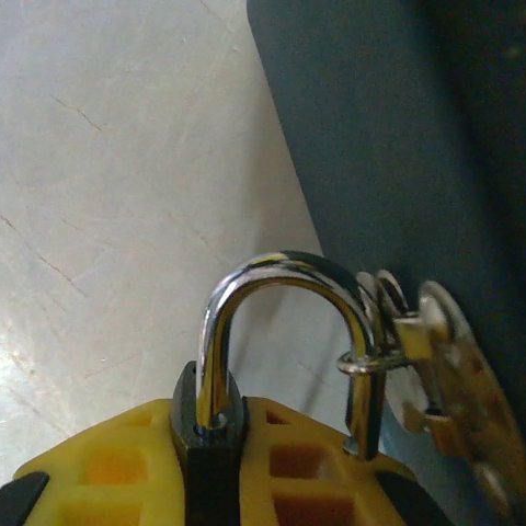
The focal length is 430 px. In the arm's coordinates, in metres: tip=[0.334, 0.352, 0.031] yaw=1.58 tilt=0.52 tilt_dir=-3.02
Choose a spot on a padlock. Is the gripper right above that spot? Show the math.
Padlock: at (210, 444)
Where the gripper would land: (210, 426)
Error right in the picture ≈ 0.002 m
Error up in the picture ≈ 0.004 m
Picture right, in the arm's axes = (cos(yaw), sin(yaw)) = (cos(1.58), sin(1.58)) = (-0.009, 1.000)
Picture up, in the arm's axes = (-sin(yaw), cos(yaw)) = (-1.000, -0.009)
Move = error right × picture right + error up × picture up = 0.002 × (-0.009, 1.000) + 0.004 × (-1.000, -0.009) = (-0.004, 0.002) m
New position = tip + move = (0.334, 0.352) + (-0.004, 0.002) = (0.330, 0.354) m
Distance to move = √((-0.004)² + 0.002²) = 0.004 m
Lined up (within 0.02 m)? 0.004 < 0.02, so yes
